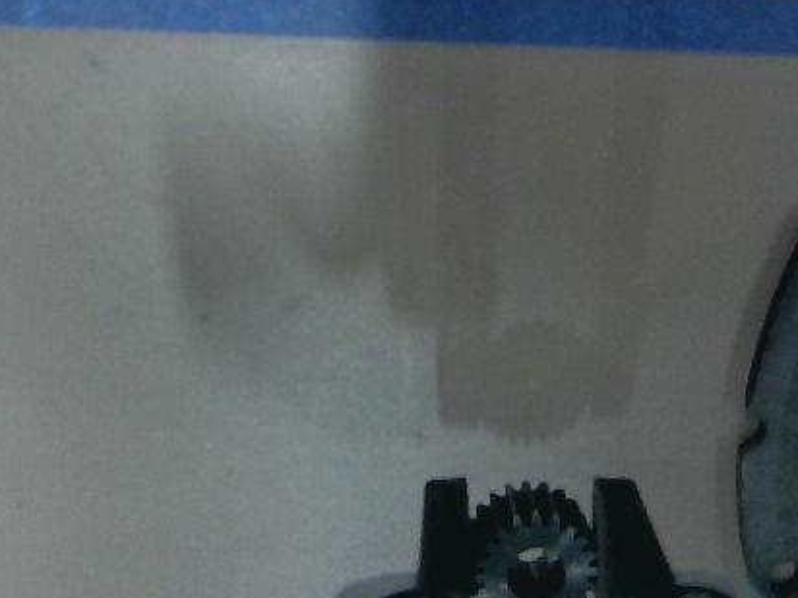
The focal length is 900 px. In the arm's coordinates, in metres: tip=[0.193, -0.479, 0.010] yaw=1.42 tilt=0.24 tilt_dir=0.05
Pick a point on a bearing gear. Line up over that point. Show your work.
Bearing gear: pixel (539, 568)
Spot straight below the gripper: (530, 534)
Error right in the image ≈ 0.001 m
Error up in the image ≈ 0.000 m
Image right, in the arm's axes = (cos(yaw), sin(yaw)) = (cos(1.42), sin(1.42)) = (0.150, 0.989)
Image up, in the arm's axes = (-sin(yaw), cos(yaw)) = (-0.989, 0.150)
Move = error right * image right + error up * image up = 0.001 * (0.150, 0.989) + 0.000 * (-0.989, 0.150) = (0.000, 0.001) m
Target = tip + move = (0.193, -0.479) + (0.000, 0.001) = (0.193, -0.478) m
Distance to move = sqrt(0.000^2 + 0.001^2) = 0.001 m
Already lined up (within 0.02 m)? 0.001 < 0.02, so yes
